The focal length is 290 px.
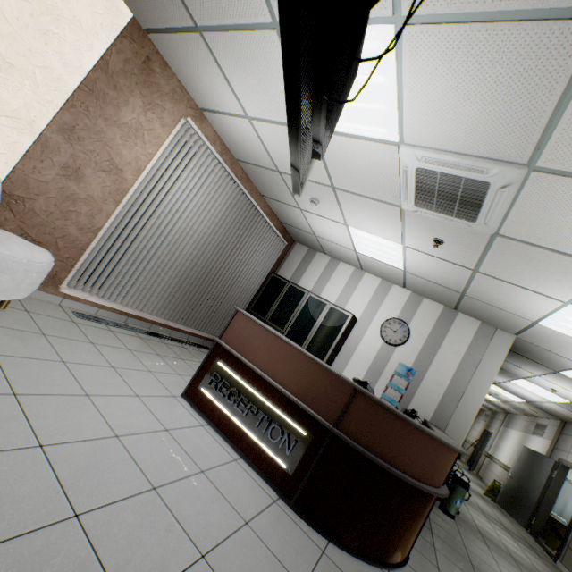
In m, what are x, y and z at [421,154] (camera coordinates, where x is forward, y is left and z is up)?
(2.56, -1.21, 1.18)

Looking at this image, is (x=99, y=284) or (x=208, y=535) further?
(x=99, y=284)

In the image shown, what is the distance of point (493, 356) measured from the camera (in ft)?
16.7

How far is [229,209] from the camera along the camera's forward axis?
5.17 metres

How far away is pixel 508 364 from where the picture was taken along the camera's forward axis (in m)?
6.75

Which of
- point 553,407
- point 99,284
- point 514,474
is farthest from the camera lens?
point 514,474

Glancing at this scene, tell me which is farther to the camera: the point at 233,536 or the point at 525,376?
the point at 525,376

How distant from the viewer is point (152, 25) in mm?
3068

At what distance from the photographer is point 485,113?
1.97m

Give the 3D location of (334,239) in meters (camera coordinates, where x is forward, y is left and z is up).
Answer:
(5.75, -0.98, 0.94)

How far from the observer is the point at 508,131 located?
6.57 feet

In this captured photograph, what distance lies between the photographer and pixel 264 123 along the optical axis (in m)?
3.54

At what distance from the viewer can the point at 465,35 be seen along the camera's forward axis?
1653 millimetres

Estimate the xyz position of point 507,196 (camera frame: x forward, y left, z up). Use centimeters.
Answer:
(244, -189, 77)

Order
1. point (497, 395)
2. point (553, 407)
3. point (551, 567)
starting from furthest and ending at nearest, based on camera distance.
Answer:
point (497, 395)
point (553, 407)
point (551, 567)

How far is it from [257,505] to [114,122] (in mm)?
4253

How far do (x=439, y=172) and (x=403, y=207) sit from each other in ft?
2.68

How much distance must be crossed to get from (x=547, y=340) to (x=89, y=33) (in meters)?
7.21

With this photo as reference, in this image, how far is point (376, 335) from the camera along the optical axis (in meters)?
5.98

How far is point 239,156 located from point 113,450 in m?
4.37

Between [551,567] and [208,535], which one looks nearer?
[208,535]

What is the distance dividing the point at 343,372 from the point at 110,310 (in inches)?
175

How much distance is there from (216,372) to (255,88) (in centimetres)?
311
